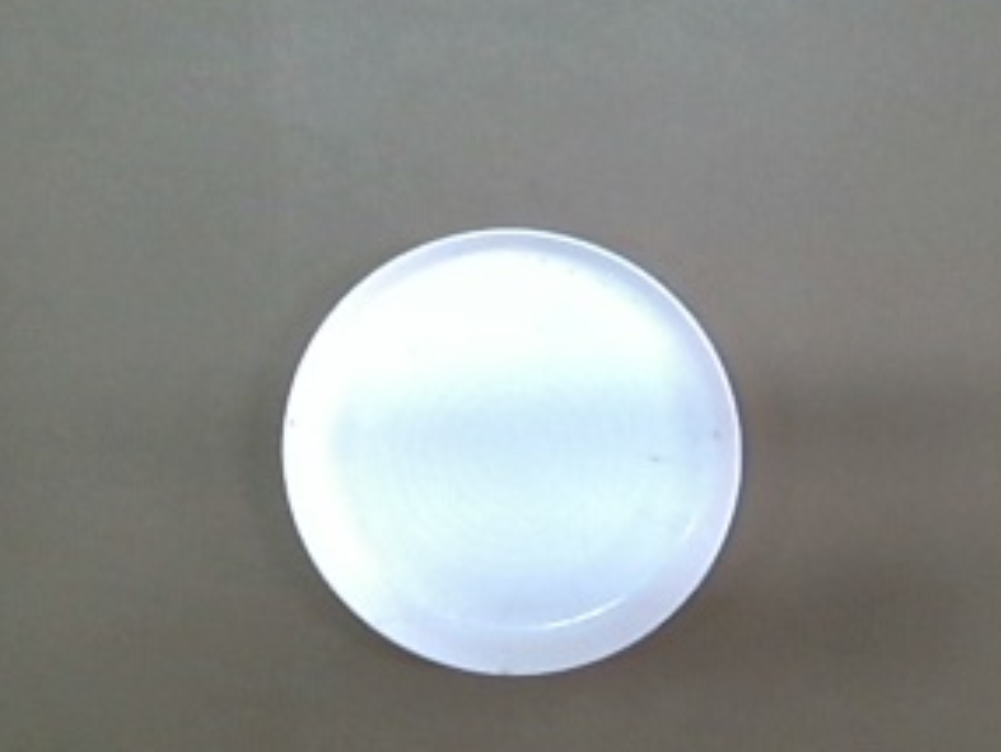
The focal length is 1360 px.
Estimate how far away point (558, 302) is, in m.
0.550
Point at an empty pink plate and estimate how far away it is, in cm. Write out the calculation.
Pixel: (516, 456)
Opposite edges: (351, 292), (673, 613)
Size in the image = √((673 - 351)² + (613 - 292)²) = 455 px
Physical size ≈ 18.5 cm
Depth = focal length × physical size / size in the image = 1360 × 18.5 / 455 = 55.3 cm
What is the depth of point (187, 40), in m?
0.528
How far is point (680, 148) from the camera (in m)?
0.542
